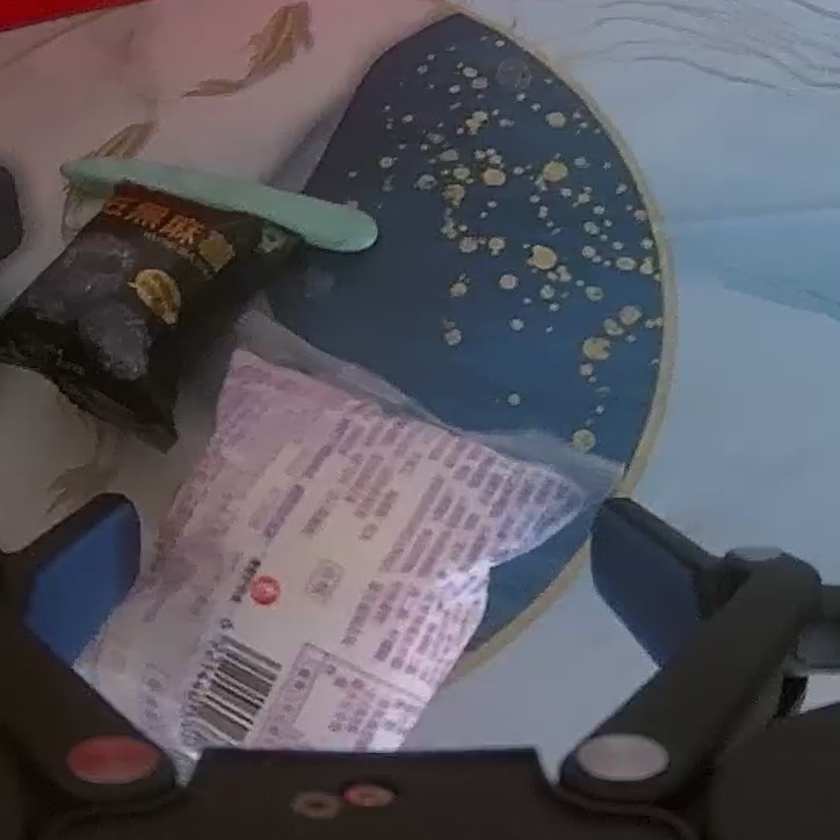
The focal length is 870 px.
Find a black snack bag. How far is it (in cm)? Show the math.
Pixel: (154, 277)
Edge pixels: (68, 246), (215, 341)
Size in pixels = √((215 − 68)² + (341 − 246)²) = 175 px
Physical size ≈ 4.0 cm
Distance from the camera = focal length × physical size ÷ size in pixels = 870 × 4.0 ÷ 175 = 19.9 cm
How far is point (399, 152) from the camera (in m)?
0.236
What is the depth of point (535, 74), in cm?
24.8
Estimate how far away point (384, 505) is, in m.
0.123
